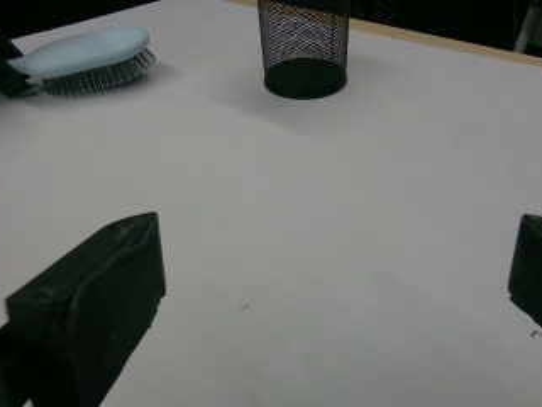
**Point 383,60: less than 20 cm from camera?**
No

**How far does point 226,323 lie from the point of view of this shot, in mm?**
Roughly 182 mm

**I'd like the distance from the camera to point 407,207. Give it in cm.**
Roughly 22.7 cm

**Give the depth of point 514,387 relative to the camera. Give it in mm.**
Roughly 145 mm

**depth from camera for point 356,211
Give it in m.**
Roughly 0.229 m

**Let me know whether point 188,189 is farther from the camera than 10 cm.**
Yes

